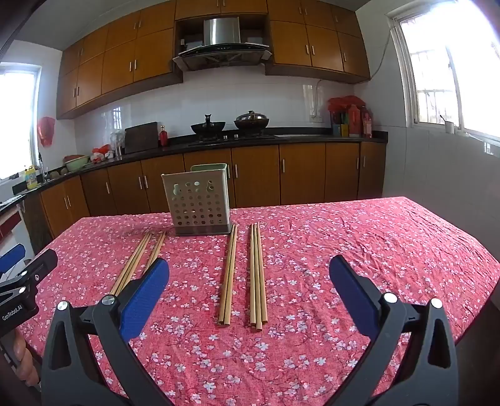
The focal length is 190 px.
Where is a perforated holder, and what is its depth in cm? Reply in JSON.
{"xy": [197, 195], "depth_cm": 38.6}
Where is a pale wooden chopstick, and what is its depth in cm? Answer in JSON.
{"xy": [235, 237], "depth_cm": 40.0}
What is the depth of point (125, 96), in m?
1.622
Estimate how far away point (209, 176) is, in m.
0.369
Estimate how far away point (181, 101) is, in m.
1.782
